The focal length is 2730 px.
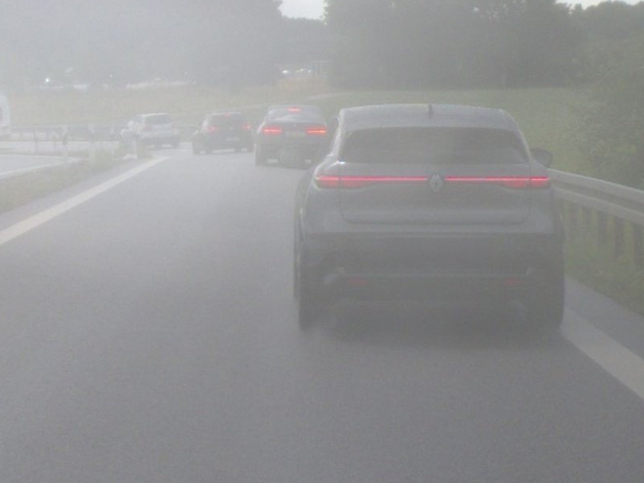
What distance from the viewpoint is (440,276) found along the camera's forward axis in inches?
662

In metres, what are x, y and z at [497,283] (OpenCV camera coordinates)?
(1.08, 0.26, 16.88)

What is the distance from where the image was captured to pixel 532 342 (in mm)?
16844

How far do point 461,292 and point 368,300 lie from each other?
22.6 inches

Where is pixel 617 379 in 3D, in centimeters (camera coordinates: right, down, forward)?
(160, 75, 1487)

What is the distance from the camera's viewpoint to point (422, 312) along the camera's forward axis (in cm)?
1684

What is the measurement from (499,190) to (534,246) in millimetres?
405

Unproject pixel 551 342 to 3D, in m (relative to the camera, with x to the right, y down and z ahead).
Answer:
(1.41, 0.61, 16.83)

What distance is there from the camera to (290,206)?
1668cm

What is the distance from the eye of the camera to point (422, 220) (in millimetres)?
16857

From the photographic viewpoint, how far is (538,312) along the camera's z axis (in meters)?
16.9

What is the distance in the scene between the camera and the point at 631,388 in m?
16.8

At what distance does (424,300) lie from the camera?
16.9m

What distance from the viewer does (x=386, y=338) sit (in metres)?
16.9
